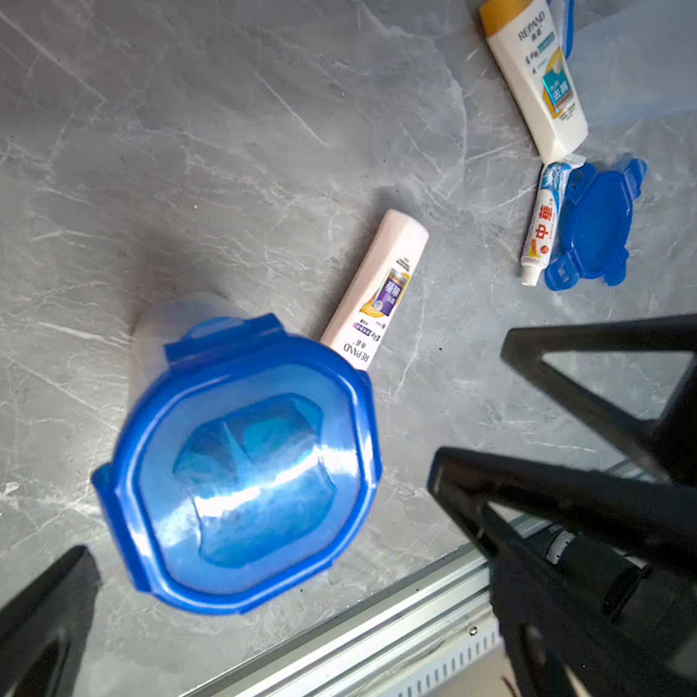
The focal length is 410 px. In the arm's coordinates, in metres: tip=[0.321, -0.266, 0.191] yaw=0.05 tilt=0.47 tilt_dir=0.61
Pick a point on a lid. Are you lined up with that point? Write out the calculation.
Lid: at (244, 462)
Where the gripper would land: (262, 502)
Gap right in the image ≈ -0.005 m
Gap up in the image ≈ 0.013 m
Image right, in the arm's axes = (cos(yaw), sin(yaw)) = (cos(0.05), sin(0.05)) = (0.999, 0.050)
Image up, in the arm's axes = (-sin(yaw), cos(yaw)) = (-0.050, 0.999)
Move = gap right × image right + gap up × image up = -0.005 × (0.999, 0.050) + 0.013 × (-0.050, 0.999) = (-0.006, 0.013) m
Target = tip + move = (0.321, -0.266) + (-0.006, 0.013) = (0.315, -0.253) m
Length of the move = √((-0.006)² + 0.013²) = 0.014 m
Lined up (within 0.02 m)? 0.014 < 0.02, so yes
